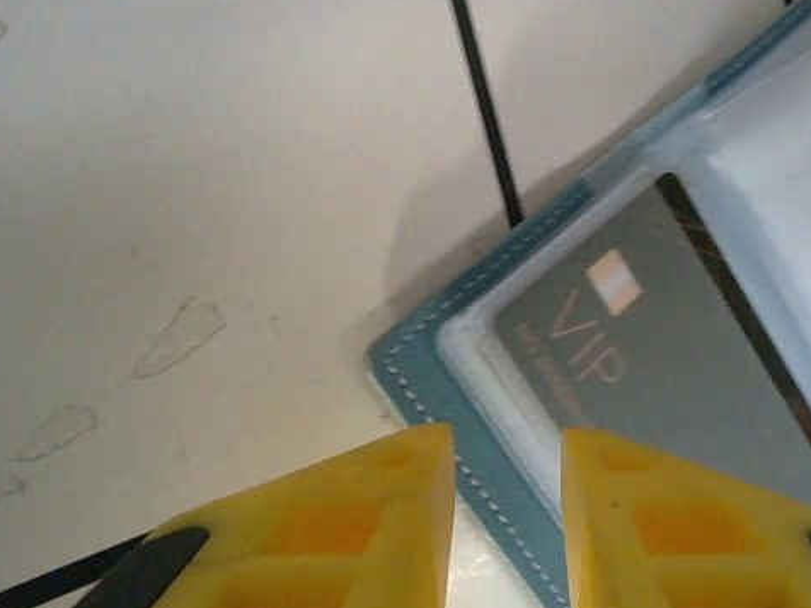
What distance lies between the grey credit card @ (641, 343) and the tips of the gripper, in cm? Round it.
5 cm
